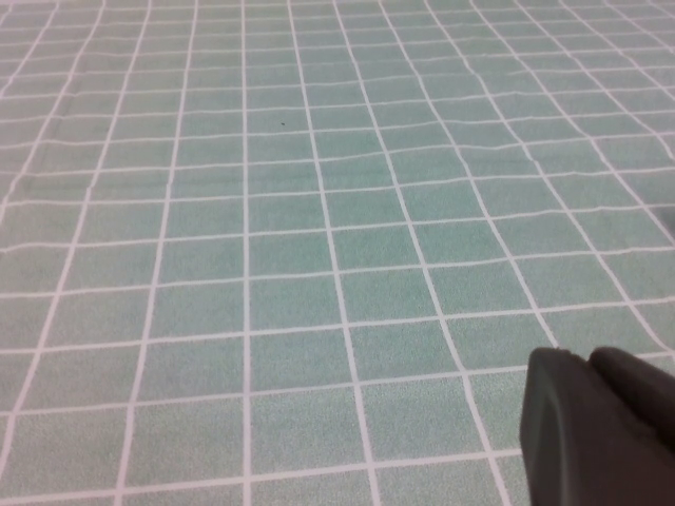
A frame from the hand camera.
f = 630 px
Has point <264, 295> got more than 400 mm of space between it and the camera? nope
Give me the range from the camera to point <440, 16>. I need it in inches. approx. 26.1 in
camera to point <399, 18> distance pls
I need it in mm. approx. 663 mm
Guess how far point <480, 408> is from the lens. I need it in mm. approx. 288 mm
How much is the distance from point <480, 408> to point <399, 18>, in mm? approx. 492 mm
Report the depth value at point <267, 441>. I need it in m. approx. 0.274 m
